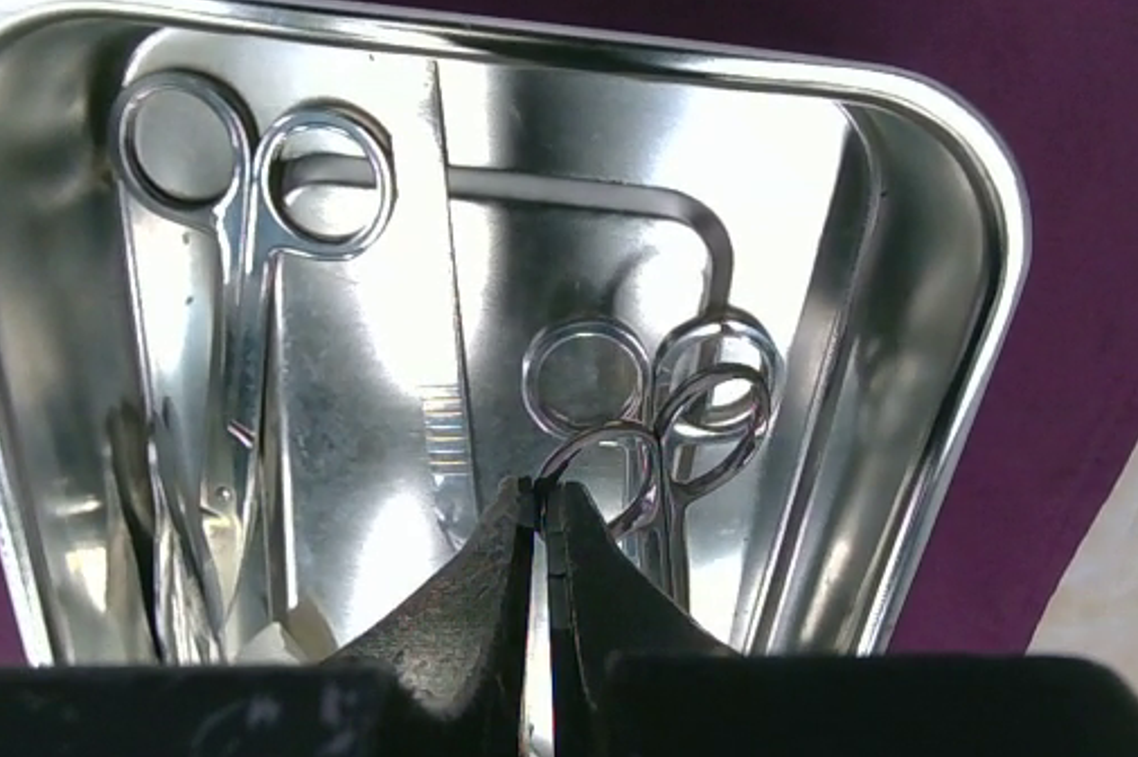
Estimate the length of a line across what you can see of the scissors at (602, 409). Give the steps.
True span ≈ 5.1 cm
Opposite edges: (524, 374), (737, 470)
Span in the image = √((737 - 524)² + (470 - 374)²) = 234 px
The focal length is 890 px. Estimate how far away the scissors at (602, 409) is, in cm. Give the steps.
Distance from the camera = focal length · true span / span in the image = 890 · 5.1 / 234 = 19.4 cm
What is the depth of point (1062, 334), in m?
0.180
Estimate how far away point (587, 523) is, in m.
0.117
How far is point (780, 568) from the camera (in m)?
0.207
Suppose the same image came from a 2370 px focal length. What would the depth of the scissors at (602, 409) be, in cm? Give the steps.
Distance from the camera = focal length · true span / span in the image = 2370 · 5.1 / 234 = 51.7 cm
